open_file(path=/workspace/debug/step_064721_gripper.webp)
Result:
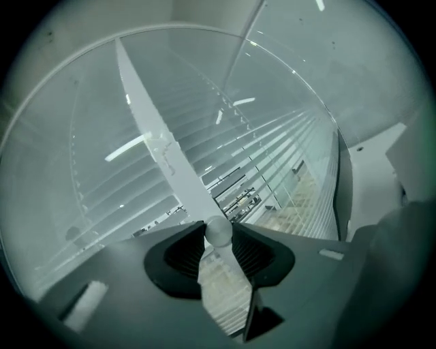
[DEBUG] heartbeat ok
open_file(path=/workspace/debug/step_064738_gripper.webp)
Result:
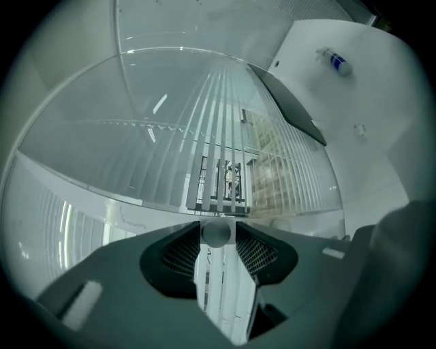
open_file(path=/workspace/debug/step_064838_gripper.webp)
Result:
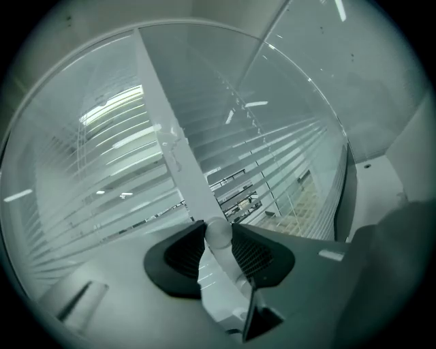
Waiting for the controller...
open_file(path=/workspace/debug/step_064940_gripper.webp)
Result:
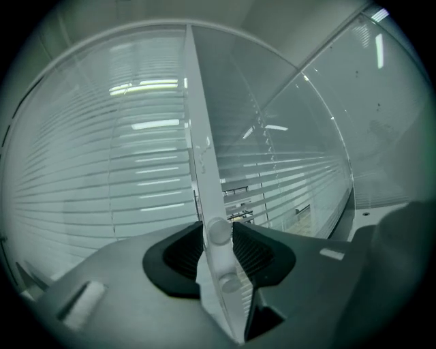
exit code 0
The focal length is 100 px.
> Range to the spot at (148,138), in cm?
14.3cm
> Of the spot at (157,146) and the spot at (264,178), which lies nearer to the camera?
the spot at (157,146)
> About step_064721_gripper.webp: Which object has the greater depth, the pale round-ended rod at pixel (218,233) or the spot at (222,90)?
the spot at (222,90)
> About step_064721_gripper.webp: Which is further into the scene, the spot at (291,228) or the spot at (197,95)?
the spot at (197,95)
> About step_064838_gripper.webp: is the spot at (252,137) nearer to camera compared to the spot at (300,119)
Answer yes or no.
yes
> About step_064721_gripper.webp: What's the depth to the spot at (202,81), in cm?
20.9cm
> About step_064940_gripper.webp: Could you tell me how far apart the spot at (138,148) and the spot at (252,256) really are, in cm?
19.7cm
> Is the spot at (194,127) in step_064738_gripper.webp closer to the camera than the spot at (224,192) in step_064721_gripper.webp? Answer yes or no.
no
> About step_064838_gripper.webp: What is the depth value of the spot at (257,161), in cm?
17.8cm
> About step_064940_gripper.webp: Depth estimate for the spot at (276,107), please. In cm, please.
28.8cm
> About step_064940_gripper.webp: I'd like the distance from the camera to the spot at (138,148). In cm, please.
13.6cm
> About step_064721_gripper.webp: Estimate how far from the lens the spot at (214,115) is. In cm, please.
18.6cm
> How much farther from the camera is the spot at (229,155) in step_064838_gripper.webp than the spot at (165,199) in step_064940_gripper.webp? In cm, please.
2.5cm
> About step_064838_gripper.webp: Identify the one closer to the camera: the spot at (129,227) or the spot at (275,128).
the spot at (129,227)
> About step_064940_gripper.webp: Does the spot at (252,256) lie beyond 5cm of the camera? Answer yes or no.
yes
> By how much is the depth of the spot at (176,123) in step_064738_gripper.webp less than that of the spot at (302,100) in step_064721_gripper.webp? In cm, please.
19.7cm
